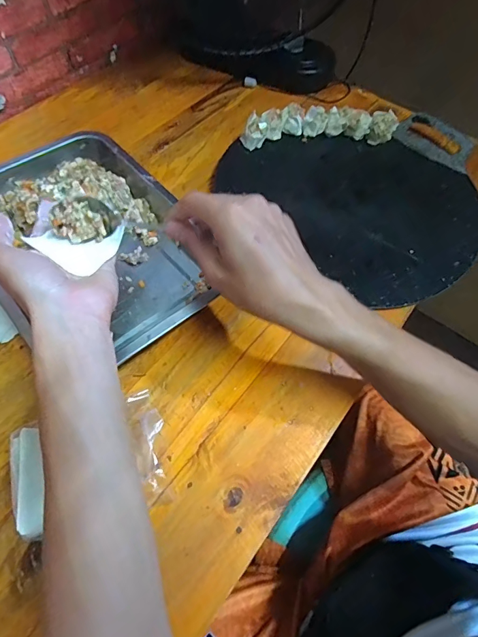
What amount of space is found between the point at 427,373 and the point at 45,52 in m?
0.653

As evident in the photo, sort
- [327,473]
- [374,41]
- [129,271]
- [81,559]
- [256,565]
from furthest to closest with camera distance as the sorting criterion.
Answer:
1. [374,41]
2. [327,473]
3. [256,565]
4. [129,271]
5. [81,559]

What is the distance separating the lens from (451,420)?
1.036ft

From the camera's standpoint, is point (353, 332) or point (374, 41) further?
point (374, 41)

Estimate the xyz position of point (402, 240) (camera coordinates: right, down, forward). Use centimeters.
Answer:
(19.9, -9.5, 48.5)

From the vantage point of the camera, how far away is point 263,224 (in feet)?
0.977

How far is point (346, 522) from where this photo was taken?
0.518 meters

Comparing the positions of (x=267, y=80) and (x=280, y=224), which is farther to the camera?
(x=267, y=80)

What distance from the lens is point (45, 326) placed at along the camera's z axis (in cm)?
28.1

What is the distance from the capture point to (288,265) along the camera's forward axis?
29.9 centimetres

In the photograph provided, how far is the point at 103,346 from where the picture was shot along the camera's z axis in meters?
0.299

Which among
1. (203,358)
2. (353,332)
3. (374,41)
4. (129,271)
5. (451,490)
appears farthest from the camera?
(374,41)

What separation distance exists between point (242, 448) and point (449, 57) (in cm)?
74.6

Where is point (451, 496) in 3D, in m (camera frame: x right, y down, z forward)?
(0.258, 0.216, 0.483)

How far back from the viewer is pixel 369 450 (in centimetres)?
56.1

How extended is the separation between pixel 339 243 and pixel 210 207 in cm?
22.7

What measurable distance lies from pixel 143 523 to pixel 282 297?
0.183 m

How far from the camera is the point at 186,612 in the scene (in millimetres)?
291

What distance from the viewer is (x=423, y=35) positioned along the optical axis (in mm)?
713

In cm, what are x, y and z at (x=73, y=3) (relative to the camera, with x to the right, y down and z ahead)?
(-23.2, -44.4, 55.9)

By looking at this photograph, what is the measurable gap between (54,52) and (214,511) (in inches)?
25.62

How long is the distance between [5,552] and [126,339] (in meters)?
0.195

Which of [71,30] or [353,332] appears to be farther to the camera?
[71,30]
